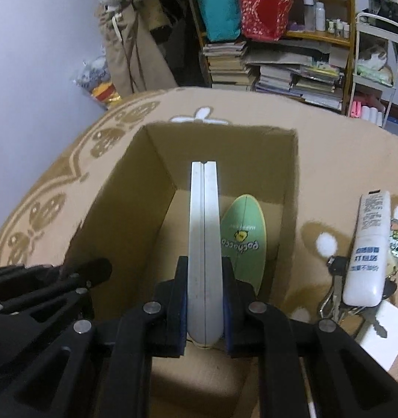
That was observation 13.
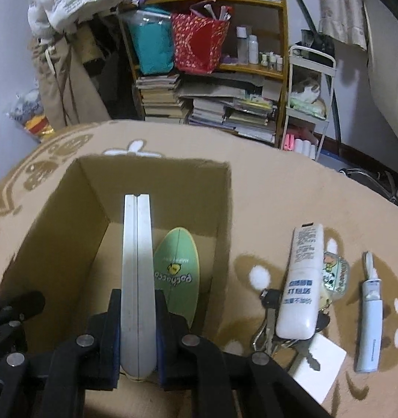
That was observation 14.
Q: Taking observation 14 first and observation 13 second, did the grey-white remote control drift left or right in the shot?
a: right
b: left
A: a: right
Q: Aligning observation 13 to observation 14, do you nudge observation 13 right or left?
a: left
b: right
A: a: left
